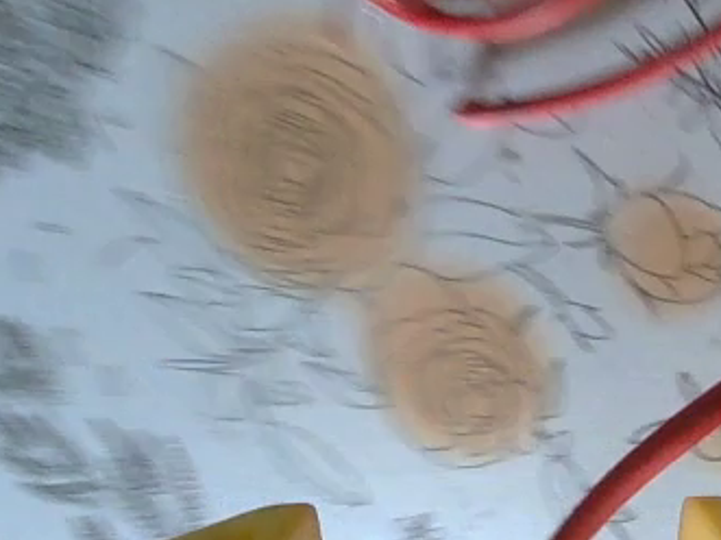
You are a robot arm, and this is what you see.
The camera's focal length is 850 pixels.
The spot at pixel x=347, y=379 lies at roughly 14.0 cm from the camera.
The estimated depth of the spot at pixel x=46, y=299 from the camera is 15.8 cm.
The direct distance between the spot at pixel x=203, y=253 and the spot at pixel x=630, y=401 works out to 7.1 cm.
